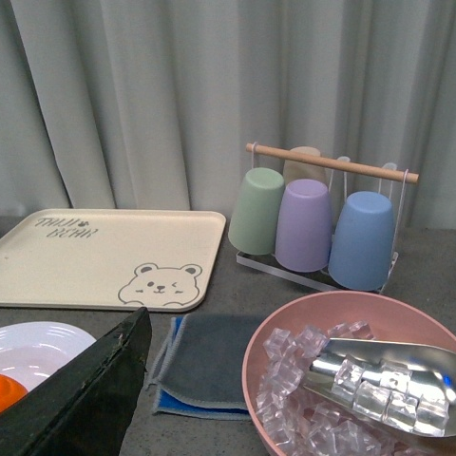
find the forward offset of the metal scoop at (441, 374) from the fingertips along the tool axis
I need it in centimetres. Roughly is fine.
About 13 centimetres

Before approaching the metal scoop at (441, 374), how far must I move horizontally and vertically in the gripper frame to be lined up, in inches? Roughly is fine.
5 inches to the right, 7 inches down

